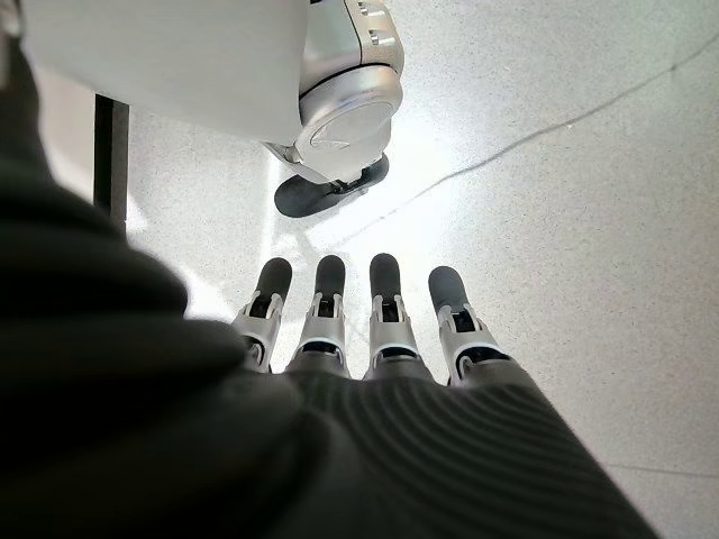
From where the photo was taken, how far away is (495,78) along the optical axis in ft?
1.628

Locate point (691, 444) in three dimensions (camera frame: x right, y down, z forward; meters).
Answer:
(0.570, 0.276, 0.513)

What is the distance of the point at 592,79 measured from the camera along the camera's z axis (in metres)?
0.487

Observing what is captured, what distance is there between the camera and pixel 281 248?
1.799 ft

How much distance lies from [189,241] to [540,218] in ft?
1.841

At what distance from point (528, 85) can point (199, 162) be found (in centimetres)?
51.4

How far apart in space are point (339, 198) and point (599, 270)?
0.417 m

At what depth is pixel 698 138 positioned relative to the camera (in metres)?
0.478

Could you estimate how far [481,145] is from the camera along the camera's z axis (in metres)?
0.508

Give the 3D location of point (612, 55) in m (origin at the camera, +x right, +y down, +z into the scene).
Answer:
(0.408, -0.313, 0.481)

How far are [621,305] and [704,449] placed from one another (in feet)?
0.890

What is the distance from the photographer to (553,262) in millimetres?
524

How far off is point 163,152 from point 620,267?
0.741 m

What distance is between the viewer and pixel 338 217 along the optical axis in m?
0.534

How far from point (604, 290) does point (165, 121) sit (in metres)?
0.740

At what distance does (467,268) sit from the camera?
532mm

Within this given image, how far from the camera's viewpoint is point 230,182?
54.2cm

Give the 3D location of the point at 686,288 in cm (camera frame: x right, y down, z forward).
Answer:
(53.4, 2.6, 49.7)
